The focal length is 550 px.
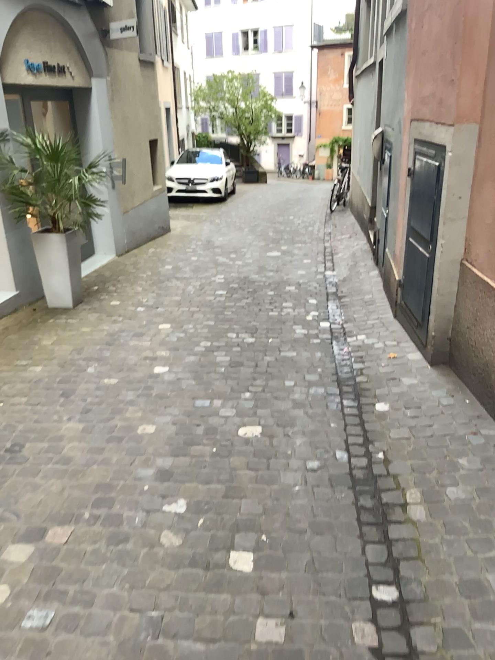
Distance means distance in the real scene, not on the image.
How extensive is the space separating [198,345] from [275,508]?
6.36ft

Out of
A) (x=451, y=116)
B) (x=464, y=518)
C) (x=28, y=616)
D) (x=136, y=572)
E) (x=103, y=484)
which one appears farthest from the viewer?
(x=451, y=116)

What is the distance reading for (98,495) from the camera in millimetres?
2393

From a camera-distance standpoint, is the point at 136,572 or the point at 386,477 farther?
the point at 386,477

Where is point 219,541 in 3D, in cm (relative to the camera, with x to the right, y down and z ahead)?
(-11, 84, 212)

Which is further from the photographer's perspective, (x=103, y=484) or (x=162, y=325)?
(x=162, y=325)

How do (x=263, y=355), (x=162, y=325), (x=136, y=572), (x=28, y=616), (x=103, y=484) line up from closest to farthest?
(x=28, y=616) < (x=136, y=572) < (x=103, y=484) < (x=263, y=355) < (x=162, y=325)

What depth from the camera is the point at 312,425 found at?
297cm

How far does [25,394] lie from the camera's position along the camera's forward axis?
131 inches

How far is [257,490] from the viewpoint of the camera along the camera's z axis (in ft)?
7.98

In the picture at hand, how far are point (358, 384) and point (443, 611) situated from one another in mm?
1722

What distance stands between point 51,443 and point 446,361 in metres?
2.40

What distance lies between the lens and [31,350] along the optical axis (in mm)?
4004

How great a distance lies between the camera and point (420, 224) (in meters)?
3.71

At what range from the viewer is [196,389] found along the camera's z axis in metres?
3.41

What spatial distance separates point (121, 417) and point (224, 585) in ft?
4.44

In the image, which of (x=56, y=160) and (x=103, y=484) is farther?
(x=56, y=160)

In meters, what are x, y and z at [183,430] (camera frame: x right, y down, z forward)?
(-0.34, 0.57, 2.93)

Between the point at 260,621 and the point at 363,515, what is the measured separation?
0.68m

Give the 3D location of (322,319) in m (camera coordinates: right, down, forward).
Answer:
(0.63, -0.03, 4.57)

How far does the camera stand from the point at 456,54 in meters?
3.11

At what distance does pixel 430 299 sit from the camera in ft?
11.3

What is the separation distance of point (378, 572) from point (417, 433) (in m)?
0.98
